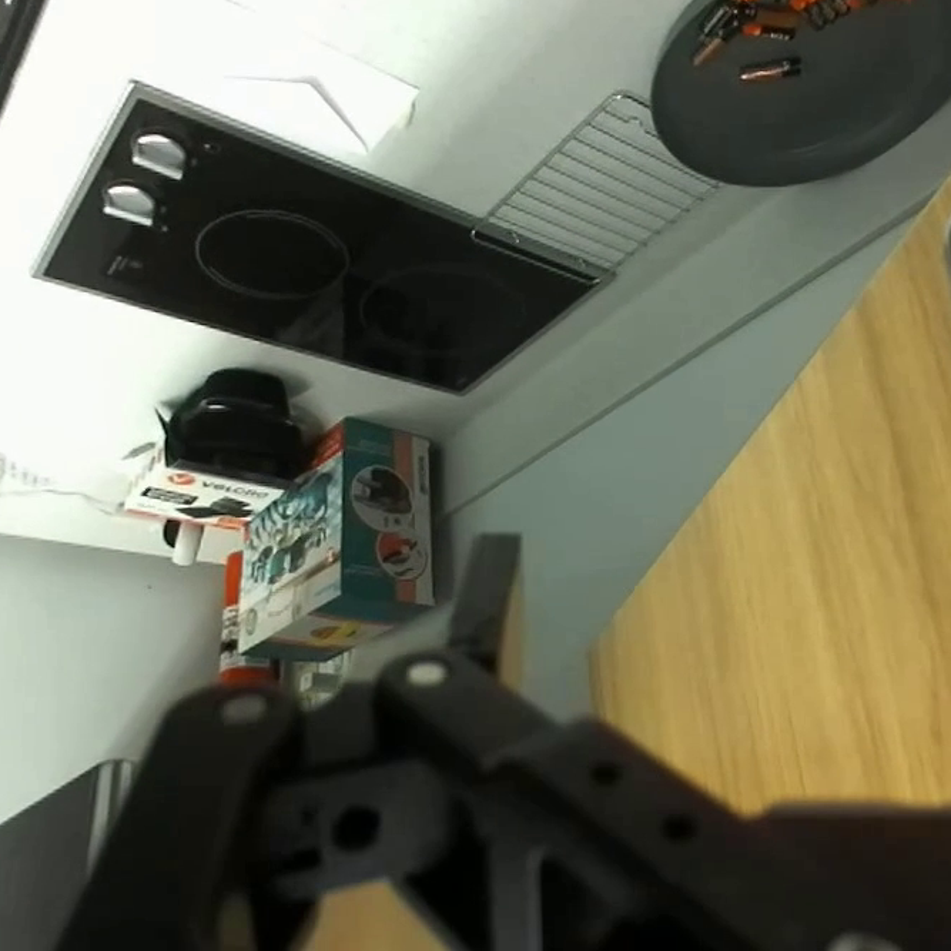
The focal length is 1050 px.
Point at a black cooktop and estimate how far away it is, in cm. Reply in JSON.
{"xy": [230, 233], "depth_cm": 99.6}
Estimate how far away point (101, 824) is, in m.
0.393
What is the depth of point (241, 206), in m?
0.959
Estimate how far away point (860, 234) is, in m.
0.954
